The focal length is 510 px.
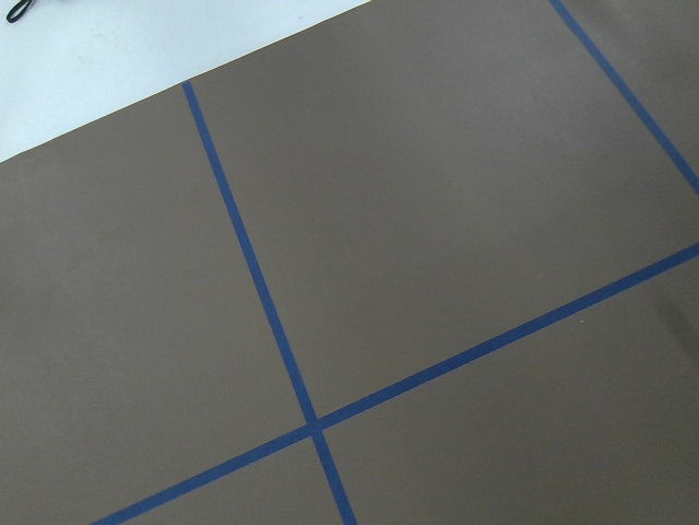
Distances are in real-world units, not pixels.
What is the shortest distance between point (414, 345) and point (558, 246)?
15.8cm

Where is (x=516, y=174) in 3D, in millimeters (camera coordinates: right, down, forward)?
(159, -87, 486)

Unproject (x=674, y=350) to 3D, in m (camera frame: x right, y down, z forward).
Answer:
(0.268, 0.070, 0.419)

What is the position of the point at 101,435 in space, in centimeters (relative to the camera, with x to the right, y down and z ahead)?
(-21.9, 14.9, 44.5)

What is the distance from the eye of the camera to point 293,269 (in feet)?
1.567

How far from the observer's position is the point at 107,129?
553 mm

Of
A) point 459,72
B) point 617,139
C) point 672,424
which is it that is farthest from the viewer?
point 459,72

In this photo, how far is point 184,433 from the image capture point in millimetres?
438

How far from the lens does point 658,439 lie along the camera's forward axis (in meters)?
0.399

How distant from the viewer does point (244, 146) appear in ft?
1.733

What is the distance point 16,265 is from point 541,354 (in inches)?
20.04

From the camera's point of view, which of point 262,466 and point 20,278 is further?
point 20,278

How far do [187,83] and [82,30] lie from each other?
32.4cm

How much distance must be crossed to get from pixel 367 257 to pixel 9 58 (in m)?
0.663

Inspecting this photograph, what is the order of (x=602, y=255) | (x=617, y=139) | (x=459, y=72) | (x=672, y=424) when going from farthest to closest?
(x=459, y=72) → (x=617, y=139) → (x=602, y=255) → (x=672, y=424)

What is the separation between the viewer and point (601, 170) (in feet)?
1.569

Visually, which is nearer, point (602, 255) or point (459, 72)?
point (602, 255)

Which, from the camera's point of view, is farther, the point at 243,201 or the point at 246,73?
the point at 246,73

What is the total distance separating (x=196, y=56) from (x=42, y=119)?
0.752ft

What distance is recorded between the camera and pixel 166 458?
0.433 m

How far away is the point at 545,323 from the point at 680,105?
0.262m

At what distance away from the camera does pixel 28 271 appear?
19.91 inches

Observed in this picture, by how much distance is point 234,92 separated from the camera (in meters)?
0.551
